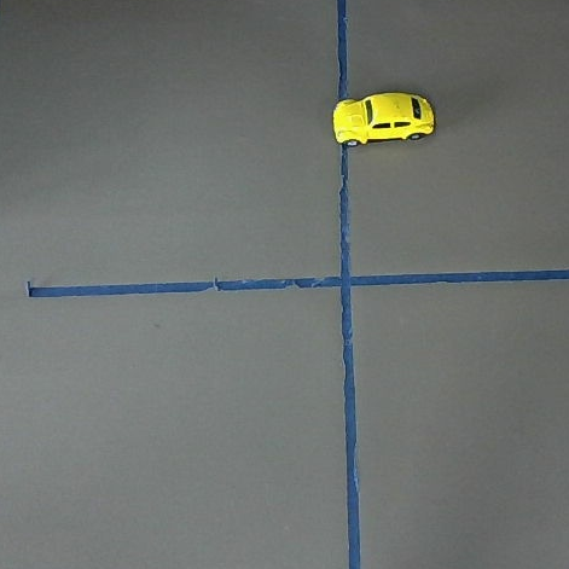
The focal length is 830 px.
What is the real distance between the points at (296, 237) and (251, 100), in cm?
16.7
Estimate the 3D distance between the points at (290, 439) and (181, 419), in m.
0.103
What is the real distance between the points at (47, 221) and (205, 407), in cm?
25.4
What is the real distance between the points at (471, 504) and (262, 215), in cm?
34.6
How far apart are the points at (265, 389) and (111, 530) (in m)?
0.176
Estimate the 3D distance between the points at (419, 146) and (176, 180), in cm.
25.8
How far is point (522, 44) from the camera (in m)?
0.960
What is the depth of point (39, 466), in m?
0.752
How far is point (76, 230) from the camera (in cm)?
84.4
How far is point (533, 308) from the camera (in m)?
0.830
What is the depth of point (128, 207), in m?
0.853
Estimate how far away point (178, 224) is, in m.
0.848
